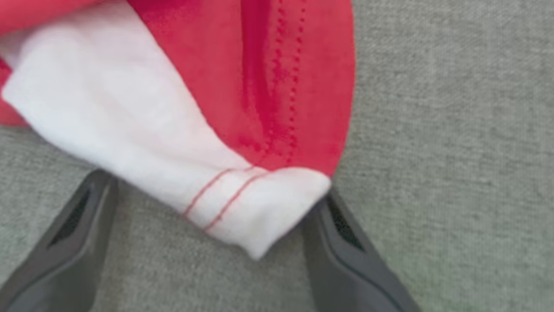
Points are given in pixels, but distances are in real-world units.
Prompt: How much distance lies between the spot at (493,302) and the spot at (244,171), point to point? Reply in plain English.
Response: ~1.9 inches

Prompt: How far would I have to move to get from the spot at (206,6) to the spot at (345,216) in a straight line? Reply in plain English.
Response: Somewhere around 2.0 inches.

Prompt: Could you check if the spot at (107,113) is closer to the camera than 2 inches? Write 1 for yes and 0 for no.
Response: 0

